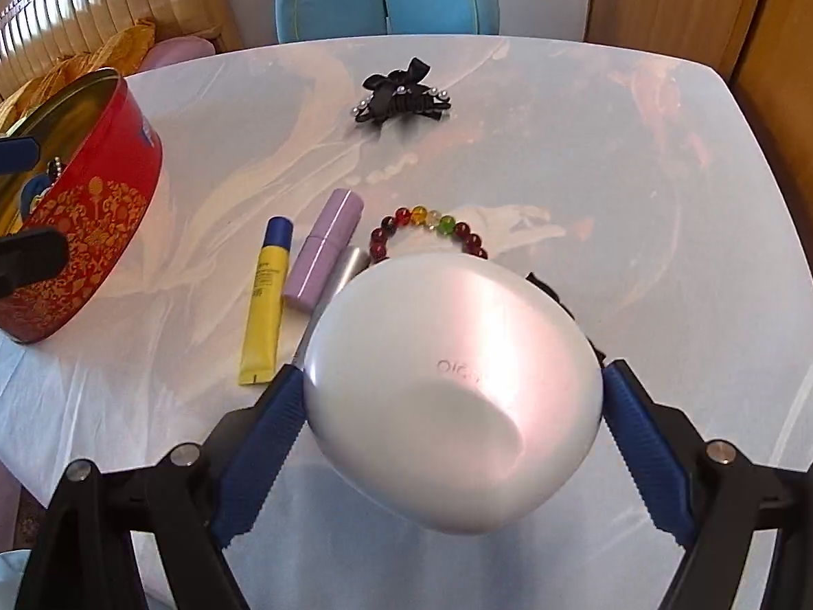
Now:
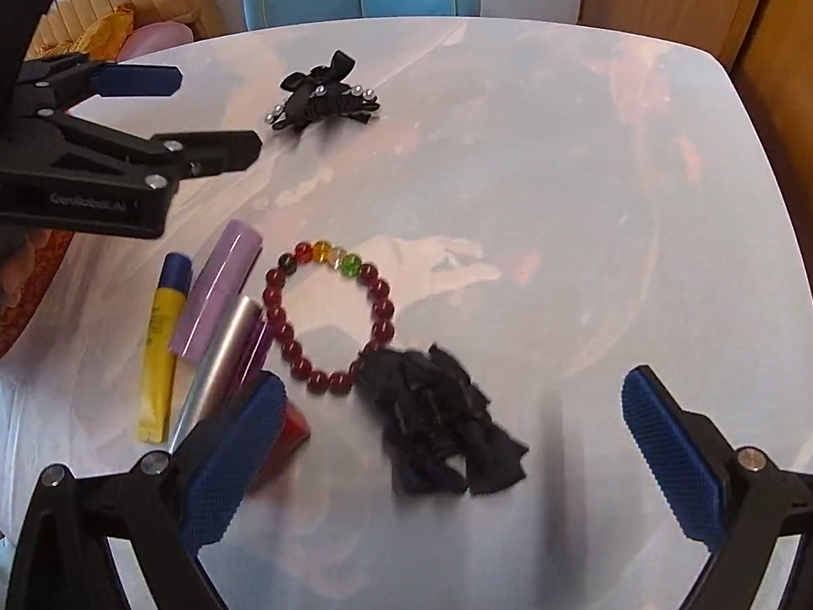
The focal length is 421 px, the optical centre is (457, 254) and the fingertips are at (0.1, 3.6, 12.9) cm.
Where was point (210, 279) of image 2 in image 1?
[321, 234]
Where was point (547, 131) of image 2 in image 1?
[587, 129]
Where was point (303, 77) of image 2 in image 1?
[383, 79]
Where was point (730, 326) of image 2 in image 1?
[741, 272]
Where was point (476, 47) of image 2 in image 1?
[520, 61]
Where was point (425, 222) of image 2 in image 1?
[501, 195]
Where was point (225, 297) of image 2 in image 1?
[336, 249]
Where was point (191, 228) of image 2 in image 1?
[283, 202]
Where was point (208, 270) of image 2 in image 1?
[318, 227]
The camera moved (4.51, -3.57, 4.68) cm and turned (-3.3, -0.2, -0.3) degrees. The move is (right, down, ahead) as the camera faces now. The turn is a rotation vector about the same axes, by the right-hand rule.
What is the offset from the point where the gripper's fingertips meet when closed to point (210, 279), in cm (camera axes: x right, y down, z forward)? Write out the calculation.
Match in image 1: (321, 234)
Lens distortion: too large to triangulate
Depth ≈ 17.8 cm
Right of the camera ≈ -11.9 cm
Down from the camera ≈ 1.2 cm
From the fingertips = (right, down, depth) − fingertips = (-11.9, 1.2, 17.8) − (0.1, 3.6, 12.9) = (-12.0, -2.4, 4.9) cm
Would closing now pinch that exact spot? no
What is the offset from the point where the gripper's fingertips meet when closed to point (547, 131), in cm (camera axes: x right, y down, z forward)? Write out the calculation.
Match in image 1: (587, 129)
Lens distortion: too large to triangulate
Depth ≈ 24.2 cm
Right of the camera ≈ 5.4 cm
Down from the camera ≈ -7.4 cm
From the fingertips = (right, down, depth) − fingertips = (5.4, -7.4, 24.2) − (0.1, 3.6, 12.9) = (5.3, -11.0, 11.3) cm
Would closing now pinch that exact spot? no
